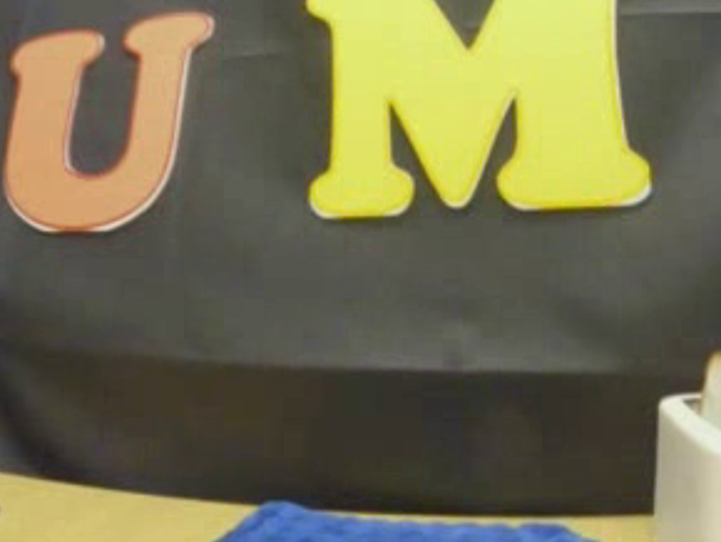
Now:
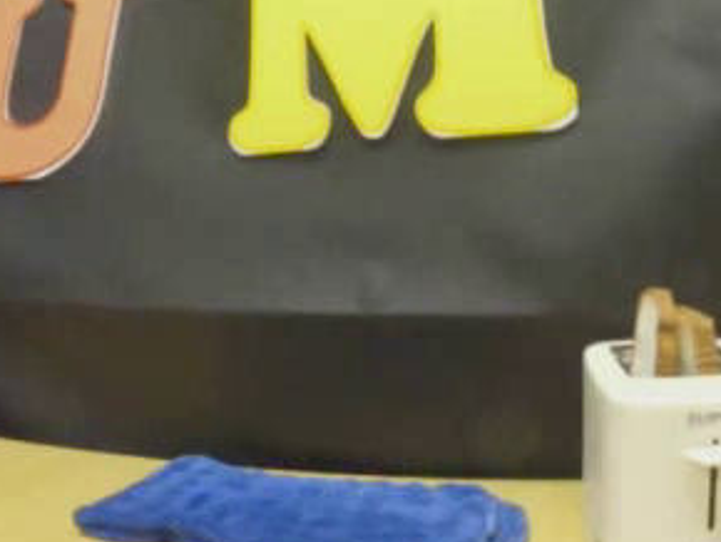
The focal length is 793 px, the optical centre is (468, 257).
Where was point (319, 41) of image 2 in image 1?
[402, 111]
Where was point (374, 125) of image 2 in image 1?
[457, 195]
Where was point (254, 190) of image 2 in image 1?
[335, 250]
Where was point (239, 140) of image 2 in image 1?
[321, 203]
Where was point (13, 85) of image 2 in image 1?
[74, 134]
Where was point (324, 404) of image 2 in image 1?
[406, 450]
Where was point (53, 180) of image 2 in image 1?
[122, 232]
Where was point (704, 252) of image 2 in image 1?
out of view
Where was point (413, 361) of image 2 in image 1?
[495, 412]
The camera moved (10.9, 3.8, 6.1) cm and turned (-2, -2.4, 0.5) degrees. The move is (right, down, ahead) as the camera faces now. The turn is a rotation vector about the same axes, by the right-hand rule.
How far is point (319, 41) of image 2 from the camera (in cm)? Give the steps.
Match in image 1: (402, 111)
Lens distortion: too large to triangulate
Depth ≈ 74.2 cm
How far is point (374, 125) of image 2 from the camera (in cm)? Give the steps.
Match in image 1: (457, 195)
Lens distortion: too large to triangulate
Depth ≈ 72.3 cm
